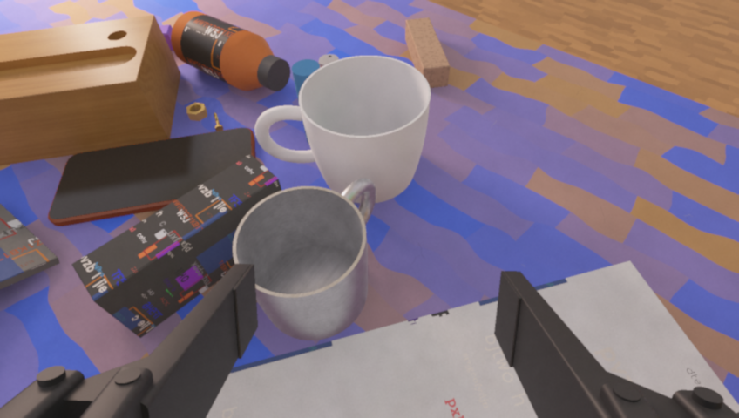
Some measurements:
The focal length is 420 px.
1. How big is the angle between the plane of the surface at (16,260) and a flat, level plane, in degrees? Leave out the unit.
21
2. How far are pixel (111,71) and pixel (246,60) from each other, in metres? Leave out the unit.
0.108
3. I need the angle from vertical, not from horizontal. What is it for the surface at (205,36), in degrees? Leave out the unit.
59
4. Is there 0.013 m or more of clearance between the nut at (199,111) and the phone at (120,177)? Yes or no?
yes
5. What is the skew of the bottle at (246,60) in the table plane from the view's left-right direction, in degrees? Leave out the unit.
36
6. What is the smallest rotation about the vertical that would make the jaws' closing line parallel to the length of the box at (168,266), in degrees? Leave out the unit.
46
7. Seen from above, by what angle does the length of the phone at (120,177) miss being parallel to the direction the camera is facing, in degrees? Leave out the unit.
82
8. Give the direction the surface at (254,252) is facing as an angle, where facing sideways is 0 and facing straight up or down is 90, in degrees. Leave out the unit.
1
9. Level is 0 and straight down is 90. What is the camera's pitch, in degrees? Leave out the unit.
52
